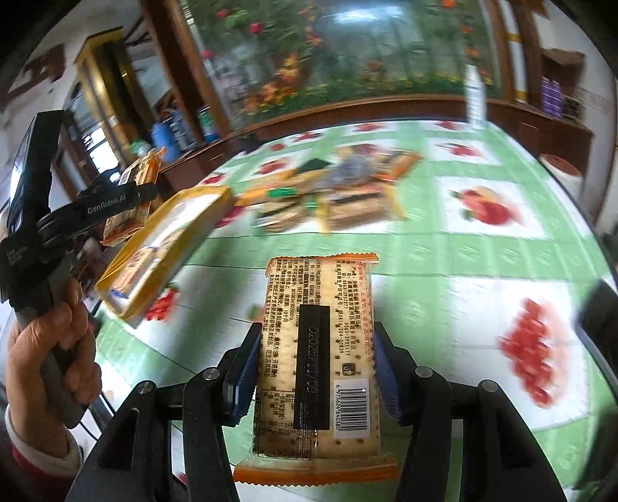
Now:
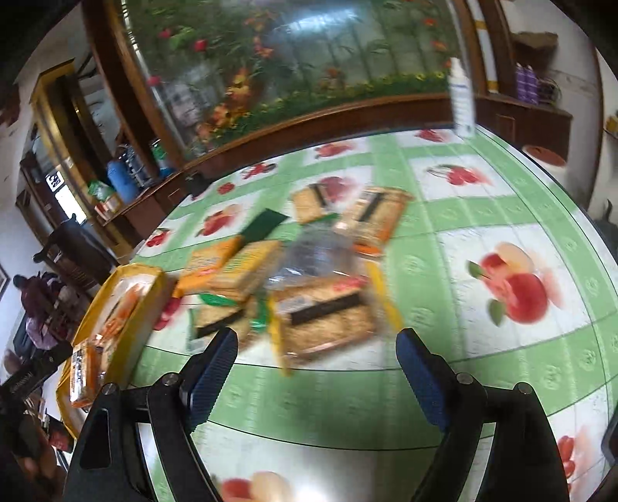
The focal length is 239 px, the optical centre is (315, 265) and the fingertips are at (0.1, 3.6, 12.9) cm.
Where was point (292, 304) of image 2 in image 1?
[336, 195]
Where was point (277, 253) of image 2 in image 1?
[325, 173]
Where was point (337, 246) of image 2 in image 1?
[366, 167]
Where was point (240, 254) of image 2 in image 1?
[296, 176]
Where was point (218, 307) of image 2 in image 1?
[279, 202]
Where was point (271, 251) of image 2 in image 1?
[320, 173]
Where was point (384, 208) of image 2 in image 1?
[401, 158]
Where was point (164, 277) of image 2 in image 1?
[229, 192]
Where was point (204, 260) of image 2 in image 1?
[266, 183]
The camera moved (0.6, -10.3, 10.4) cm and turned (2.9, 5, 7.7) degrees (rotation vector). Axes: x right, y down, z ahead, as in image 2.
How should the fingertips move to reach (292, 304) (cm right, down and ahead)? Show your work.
Match in image 1: (336, 195)
Lens distortion: small
With the camera's turn undone = (336, 195) rotated by (-2.9, -5, -7.7) degrees = (306, 207)
Disparity in y = 207 - 304 = -97 px
Pixels from centre = 207 - 265 = -58 px
Depth = (focal length * move down - pixels from centre * move ahead) / disparity = (239 * (-10.3) - (-58) * 10.4) / (-97) = (-2461.7 - (-603.2)) / (-97) = -1858.5 / (-97) = 19.2 cm
Right of the camera = (x - centre x) * depth / focal length = (292 - 315) * 19.2 / 239 = -1.8 cm
Down from the camera = (y - centre y) * depth / focal length = (304 - 265) * 19.2 / 239 = 3.1 cm
Offset = (right, down, depth) - fingertips = (-1.8, 3.1, 19.2) - (0.1, 3.6, 12.9) = (-1.9, -0.5, 6.3) cm
Is that point where the fingertips would close? no
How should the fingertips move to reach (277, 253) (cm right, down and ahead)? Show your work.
Match in image 1: (325, 173)
Lens distortion: too large to triangulate
Estimated depth ≈ 23.8 cm
Right of the camera = (x - centre x) * depth / focal length = (277 - 315) * 23.8 / 239 = -3.8 cm
Down from the camera = (y - centre y) * depth / focal length = (253 - 265) * 23.8 / 239 = -1.2 cm
Offset = (right, down, depth) - fingertips = (-3.8, -1.2, 23.8) - (0.1, 3.6, 12.9) = (-3.9, -4.8, 10.9) cm
Is that point where the fingertips would close? no
